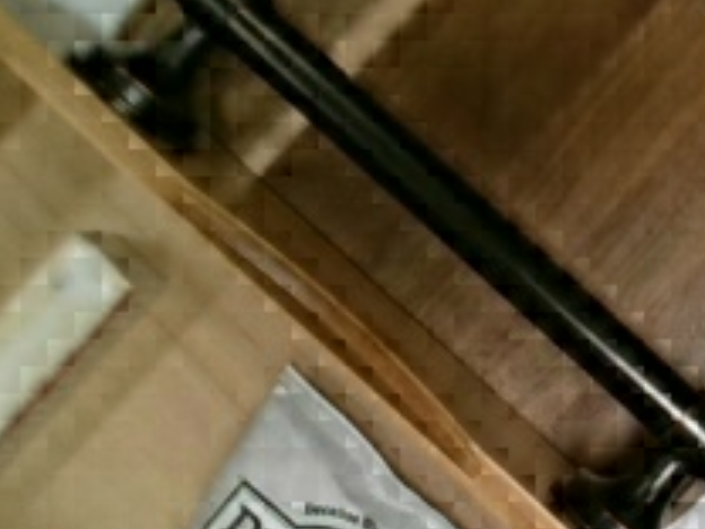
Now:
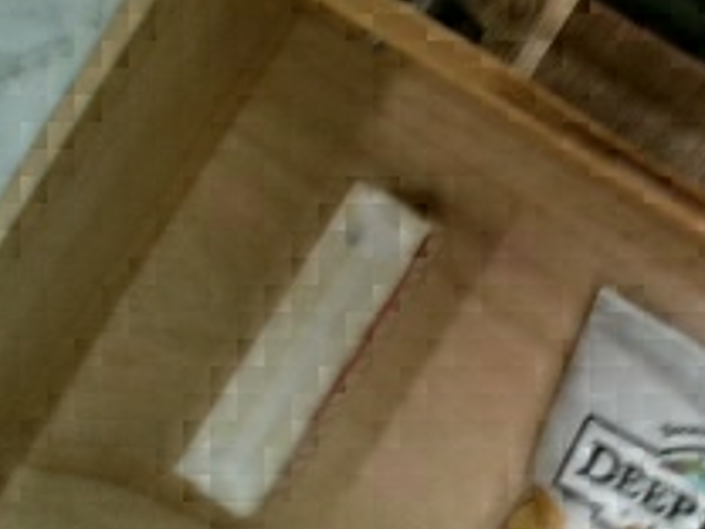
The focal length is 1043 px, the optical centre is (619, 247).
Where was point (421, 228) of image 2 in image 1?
[123, 286]
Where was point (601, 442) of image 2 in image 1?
[247, 508]
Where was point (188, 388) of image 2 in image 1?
out of view
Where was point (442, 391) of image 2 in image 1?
[134, 428]
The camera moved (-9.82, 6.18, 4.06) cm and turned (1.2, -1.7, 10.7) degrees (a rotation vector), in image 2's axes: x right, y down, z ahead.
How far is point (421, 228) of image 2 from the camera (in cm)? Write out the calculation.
Same point in image 1: (123, 286)
Lens distortion: small
With the camera's turn undone = (123, 286) rotated by (-1.2, 1.7, -10.7) degrees = (177, 395)
Shift in x = 177 - 421 = -244 px
Pixels from centre = 177 - 619 = -442 px
Depth = (focal length · move right - pixels from centre · move ahead) / shift = (1043 · (-9.82) - (-442) · 4.06) / (-244) = (-10242.26 - (-1794.52)) / (-244) = -8447.74 / (-244) = 34.6 cm
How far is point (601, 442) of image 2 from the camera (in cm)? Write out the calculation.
Same point in image 1: (247, 508)
Lens distortion: small
With the camera's turn undone = (247, 508) rotated by (-1.2, 1.7, -10.7) degrees = (336, 590)
Shift in x = 336 - 601 = -265 px
Pixels from centre = 336 - 619 = -283 px
Depth = (focal length · move right - pixels from centre · move ahead) / shift = (1043 · (-9.82) - (-283) · 4.06) / (-265) = (-10242.26 - (-1148.98)) / (-265) = -9093.28 / (-265) = 34.3 cm
